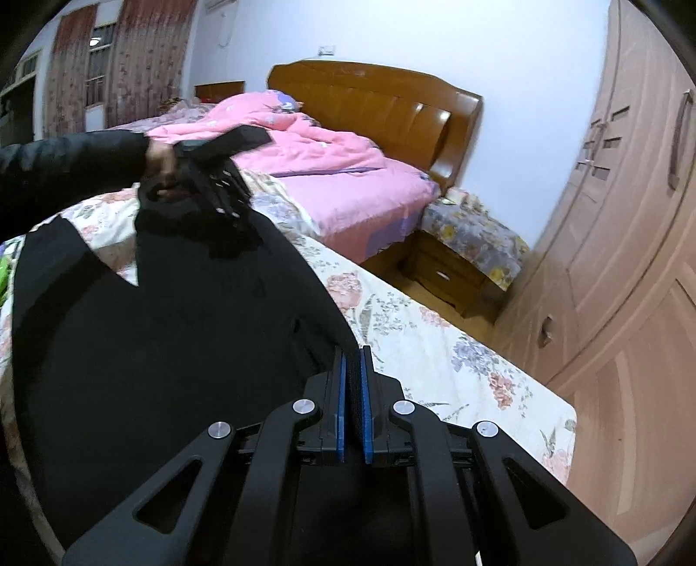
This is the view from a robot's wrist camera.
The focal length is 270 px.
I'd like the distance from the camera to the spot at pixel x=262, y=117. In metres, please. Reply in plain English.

Measured from the camera, the spot at pixel x=262, y=117 is 1.227 m away.

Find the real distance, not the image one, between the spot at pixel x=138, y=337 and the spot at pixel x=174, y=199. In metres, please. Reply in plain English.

From the spot at pixel x=138, y=337 to the spot at pixel x=174, y=199 it is 0.212 m.

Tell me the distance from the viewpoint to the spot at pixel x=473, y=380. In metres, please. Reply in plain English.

Measured from the camera, the spot at pixel x=473, y=380 is 0.269 m away.

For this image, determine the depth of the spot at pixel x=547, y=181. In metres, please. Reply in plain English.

The distance from the camera to the spot at pixel x=547, y=181 is 1.085 m.

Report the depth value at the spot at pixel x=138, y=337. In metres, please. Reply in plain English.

The distance between the camera and the spot at pixel x=138, y=337 comes out to 0.215 m.

